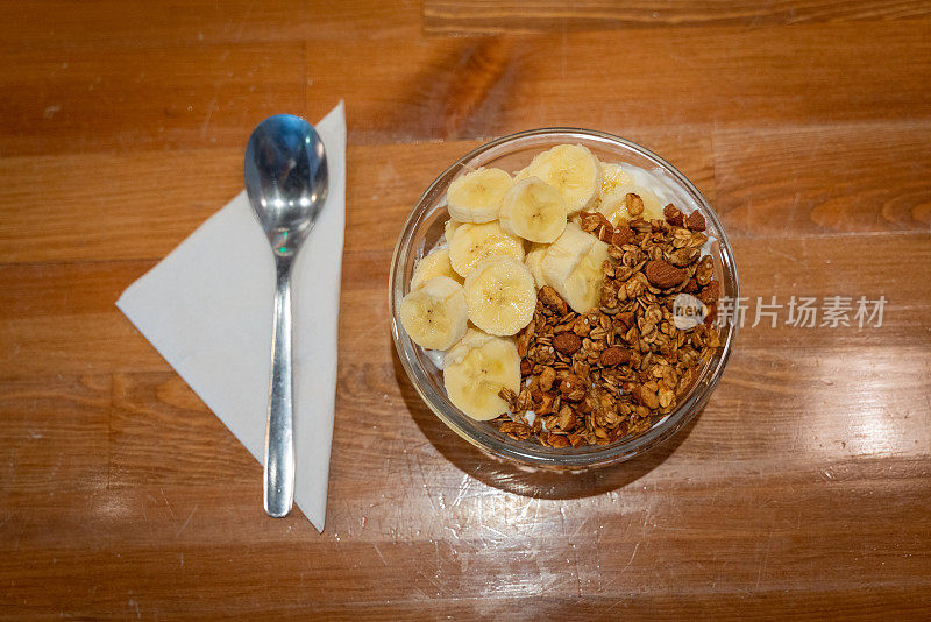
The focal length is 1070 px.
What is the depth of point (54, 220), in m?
0.506
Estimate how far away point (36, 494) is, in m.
0.487
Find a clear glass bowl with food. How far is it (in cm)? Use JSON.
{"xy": [563, 299], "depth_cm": 43.0}
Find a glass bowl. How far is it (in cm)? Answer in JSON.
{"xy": [431, 233], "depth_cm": 47.0}
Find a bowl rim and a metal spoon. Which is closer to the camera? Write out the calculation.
Bowl rim: at (584, 452), depth ≈ 43.6 cm
Metal spoon: at (286, 230), depth ≈ 48.8 cm
Compare the depths: 43.6 < 48.8
Closer: bowl rim
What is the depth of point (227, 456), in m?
0.483
